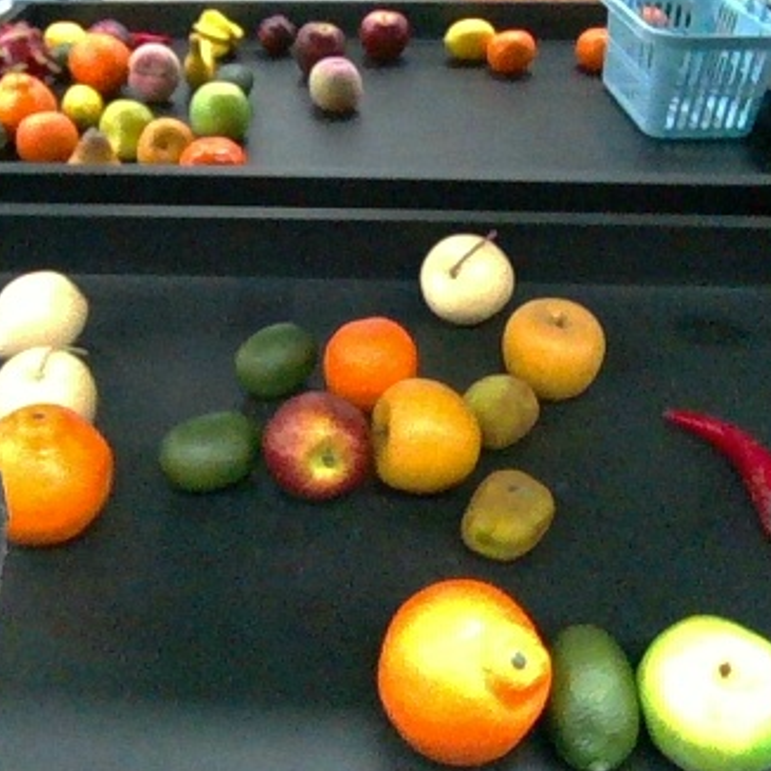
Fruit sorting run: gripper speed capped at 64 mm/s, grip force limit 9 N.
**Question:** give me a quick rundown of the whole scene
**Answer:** Assorted fruit is scattered over a dark surface in the foreground, along with a red chili pepper at the right. Behind a raised edge there's a second dark area with more fruit, mostly bunched up on the left. A light blue basket sits at the top right.

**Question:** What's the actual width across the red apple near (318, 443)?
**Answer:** 8.0 cm

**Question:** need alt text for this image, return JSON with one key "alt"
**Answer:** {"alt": "Assorted fruit and a red chili pepper on a dark surface, with more fruit and a light blue basket behind"}

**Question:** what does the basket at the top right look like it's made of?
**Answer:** Plastic, by the look of it

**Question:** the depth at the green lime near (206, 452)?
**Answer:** 70.6 cm

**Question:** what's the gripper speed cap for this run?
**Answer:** 64 mm/s

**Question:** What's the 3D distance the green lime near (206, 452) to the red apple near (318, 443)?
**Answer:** 8.4 cm

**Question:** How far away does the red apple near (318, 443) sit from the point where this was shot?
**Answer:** 69.6 cm

